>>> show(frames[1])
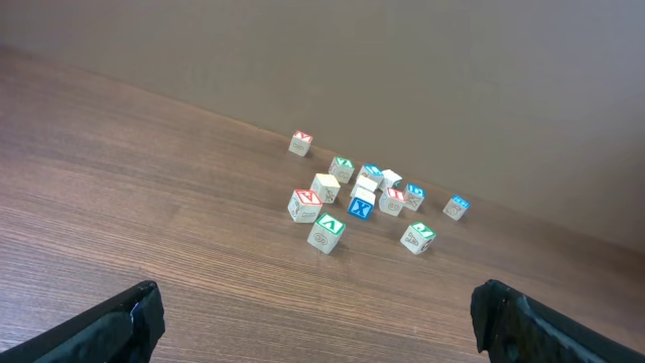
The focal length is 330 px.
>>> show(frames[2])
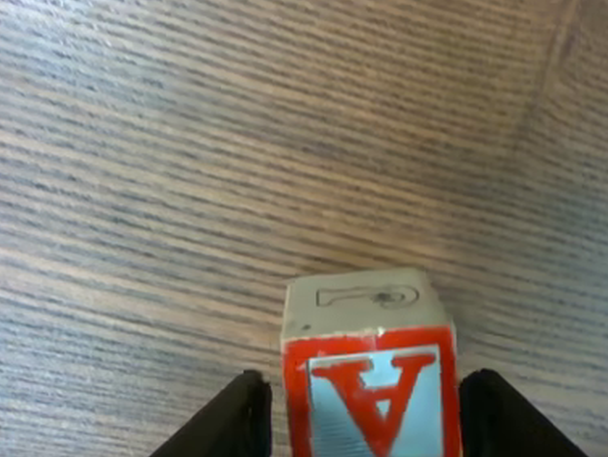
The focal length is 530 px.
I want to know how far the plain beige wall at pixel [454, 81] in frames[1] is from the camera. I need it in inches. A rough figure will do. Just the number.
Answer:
22
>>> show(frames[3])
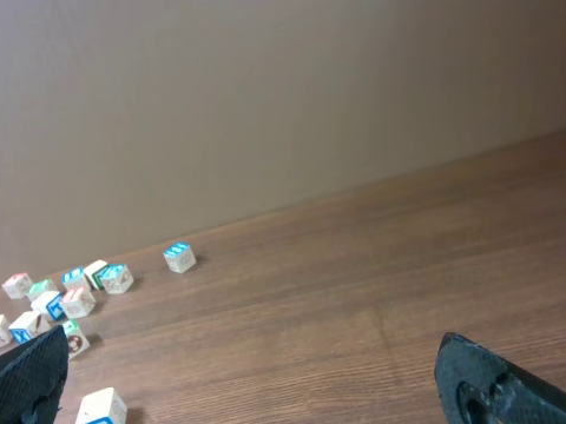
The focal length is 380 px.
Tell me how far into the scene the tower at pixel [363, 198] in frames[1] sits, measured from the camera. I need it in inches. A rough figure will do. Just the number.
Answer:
18
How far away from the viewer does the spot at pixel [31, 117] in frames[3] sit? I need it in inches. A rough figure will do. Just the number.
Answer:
21
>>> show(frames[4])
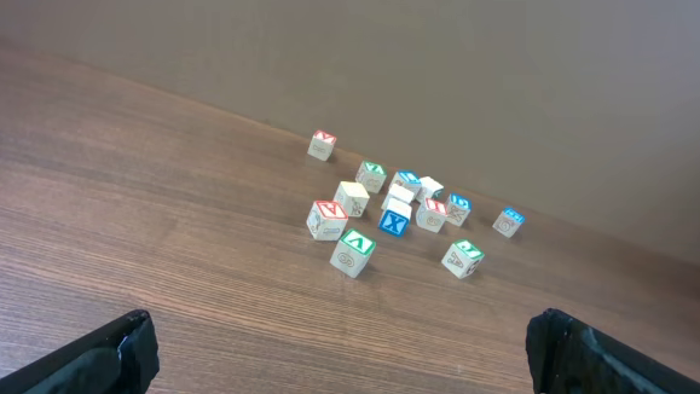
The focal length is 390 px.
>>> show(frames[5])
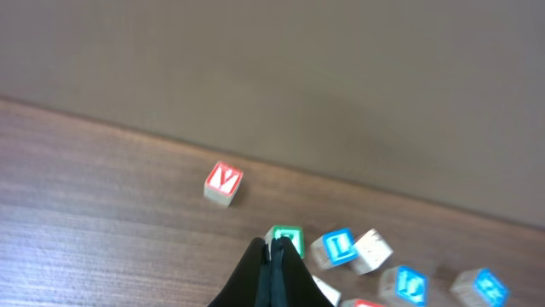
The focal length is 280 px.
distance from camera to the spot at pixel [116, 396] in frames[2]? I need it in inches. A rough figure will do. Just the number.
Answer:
5
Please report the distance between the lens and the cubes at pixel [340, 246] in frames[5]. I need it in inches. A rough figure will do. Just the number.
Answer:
11
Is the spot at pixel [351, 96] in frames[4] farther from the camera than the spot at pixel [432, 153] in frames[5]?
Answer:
yes
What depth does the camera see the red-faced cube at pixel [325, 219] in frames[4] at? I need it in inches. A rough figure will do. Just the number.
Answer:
16
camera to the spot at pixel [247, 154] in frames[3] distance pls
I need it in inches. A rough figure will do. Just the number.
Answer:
24
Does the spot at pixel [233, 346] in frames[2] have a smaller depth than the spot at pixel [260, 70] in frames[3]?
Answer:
yes
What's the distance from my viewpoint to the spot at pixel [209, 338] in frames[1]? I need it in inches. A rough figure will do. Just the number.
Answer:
10
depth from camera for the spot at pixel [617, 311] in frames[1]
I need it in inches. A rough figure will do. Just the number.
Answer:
20
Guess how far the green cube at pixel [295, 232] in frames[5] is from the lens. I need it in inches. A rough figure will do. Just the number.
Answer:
11
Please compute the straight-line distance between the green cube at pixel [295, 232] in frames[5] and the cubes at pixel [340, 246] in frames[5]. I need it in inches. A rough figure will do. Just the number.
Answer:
2
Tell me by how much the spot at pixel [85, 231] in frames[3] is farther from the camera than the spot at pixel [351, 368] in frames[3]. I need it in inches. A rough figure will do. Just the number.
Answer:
12
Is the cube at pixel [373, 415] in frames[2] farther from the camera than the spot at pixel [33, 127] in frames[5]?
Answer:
no
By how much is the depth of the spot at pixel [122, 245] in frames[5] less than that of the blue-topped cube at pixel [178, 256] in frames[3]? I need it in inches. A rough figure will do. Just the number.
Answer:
10
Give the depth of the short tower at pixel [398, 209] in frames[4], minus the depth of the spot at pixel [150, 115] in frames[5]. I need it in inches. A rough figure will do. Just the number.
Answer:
6
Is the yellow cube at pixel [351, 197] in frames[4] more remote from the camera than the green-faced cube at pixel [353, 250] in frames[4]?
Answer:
yes
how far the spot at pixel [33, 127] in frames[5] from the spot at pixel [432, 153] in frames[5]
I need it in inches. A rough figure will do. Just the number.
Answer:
17
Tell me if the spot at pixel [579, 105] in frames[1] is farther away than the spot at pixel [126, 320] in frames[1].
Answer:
yes
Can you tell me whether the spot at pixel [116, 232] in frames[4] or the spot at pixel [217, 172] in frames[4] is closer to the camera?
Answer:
spot at pixel [116, 232] in frames[4]
